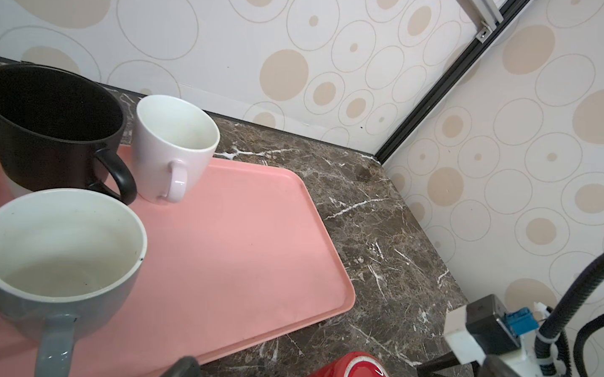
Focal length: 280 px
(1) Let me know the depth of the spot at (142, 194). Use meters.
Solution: 0.361 m
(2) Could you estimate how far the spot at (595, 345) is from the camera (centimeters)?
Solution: 48.4 cm
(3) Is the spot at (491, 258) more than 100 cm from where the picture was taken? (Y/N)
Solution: N
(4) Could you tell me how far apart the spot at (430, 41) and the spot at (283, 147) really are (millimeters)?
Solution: 429 mm
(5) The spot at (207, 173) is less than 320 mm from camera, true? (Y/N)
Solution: N
